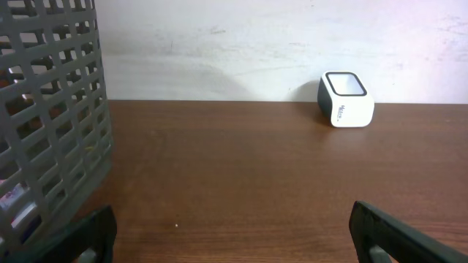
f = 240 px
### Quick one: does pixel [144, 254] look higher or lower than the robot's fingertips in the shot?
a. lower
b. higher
a

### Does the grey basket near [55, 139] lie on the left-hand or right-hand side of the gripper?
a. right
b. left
b

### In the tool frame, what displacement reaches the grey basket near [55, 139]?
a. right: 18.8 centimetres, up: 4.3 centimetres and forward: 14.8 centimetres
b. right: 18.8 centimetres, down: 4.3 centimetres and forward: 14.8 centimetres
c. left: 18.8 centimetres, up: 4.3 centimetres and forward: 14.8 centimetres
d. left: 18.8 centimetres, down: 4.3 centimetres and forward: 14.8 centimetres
d

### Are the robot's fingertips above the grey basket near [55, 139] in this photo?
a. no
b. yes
a

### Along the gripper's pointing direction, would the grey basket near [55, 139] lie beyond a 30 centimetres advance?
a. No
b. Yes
a

